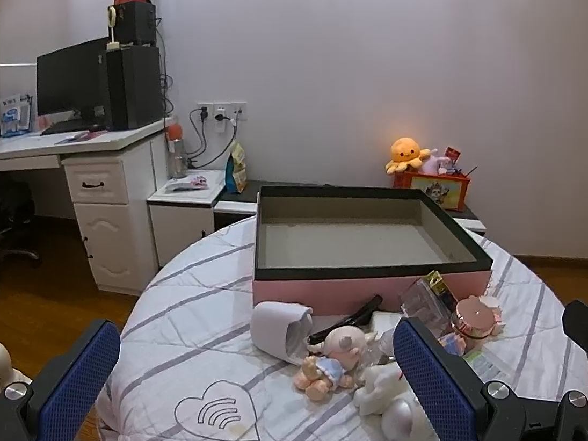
the white cylinder @ (281,333) grip opening ... 5.6 cm
the monitor @ (74,86) depth ... 143.9 cm
lens-to-small doll @ (329,363) distance ... 25.0 cm
depth reading for the white cylinder @ (281,333) ... 27.3 cm
